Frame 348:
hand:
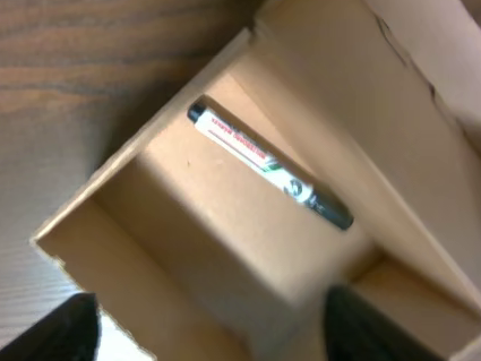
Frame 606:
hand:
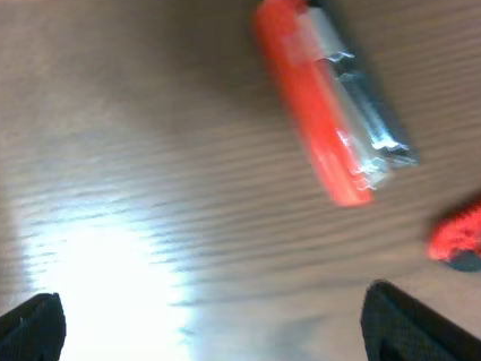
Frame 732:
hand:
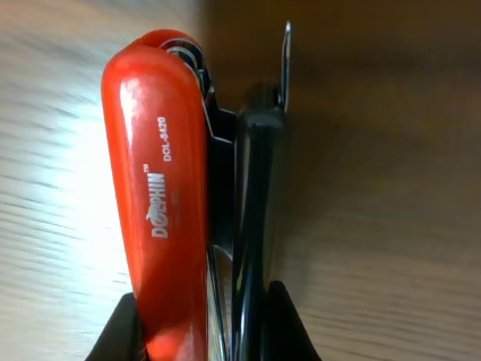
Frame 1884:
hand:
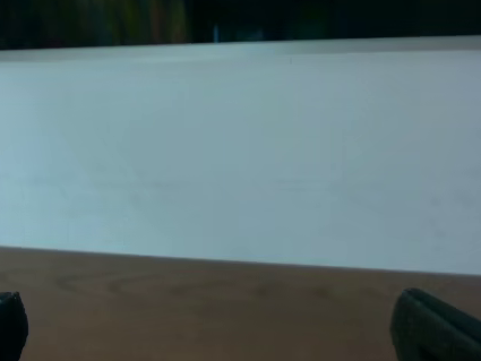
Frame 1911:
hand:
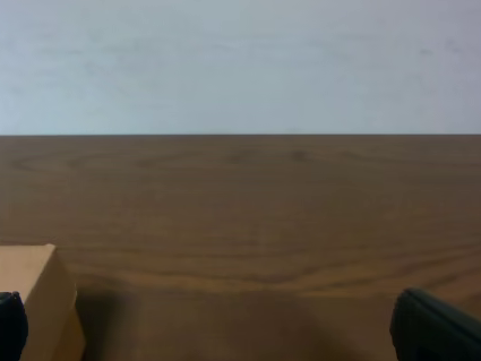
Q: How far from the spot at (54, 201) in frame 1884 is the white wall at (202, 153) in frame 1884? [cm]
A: About 29.9 centimeters
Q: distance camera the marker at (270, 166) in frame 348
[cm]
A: About 27.0 centimeters
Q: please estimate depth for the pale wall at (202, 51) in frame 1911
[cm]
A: About 55.5 centimeters
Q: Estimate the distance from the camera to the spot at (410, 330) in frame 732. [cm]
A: About 12.1 centimeters
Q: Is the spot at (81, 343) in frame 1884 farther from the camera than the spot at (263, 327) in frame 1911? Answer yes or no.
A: Yes
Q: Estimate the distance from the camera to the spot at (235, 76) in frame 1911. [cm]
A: About 57.6 centimeters
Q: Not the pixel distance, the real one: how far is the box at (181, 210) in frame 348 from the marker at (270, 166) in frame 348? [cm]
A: About 7.2 centimeters
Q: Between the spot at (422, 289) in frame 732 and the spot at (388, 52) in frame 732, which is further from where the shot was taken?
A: The spot at (422, 289) in frame 732
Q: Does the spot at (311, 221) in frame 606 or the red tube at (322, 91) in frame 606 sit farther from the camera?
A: The spot at (311, 221) in frame 606
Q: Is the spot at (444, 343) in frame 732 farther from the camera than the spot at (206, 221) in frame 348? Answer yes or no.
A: No
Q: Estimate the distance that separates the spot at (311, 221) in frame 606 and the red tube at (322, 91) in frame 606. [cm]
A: About 7.0 centimeters
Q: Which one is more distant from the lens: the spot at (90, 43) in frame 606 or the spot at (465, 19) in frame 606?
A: The spot at (465, 19) in frame 606
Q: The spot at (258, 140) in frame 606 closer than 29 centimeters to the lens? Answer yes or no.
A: Yes
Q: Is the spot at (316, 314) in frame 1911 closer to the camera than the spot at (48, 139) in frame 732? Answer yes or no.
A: No
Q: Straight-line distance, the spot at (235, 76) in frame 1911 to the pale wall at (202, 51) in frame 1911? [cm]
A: About 6.3 centimeters
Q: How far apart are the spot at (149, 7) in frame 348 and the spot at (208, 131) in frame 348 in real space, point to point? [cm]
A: About 9.2 centimeters
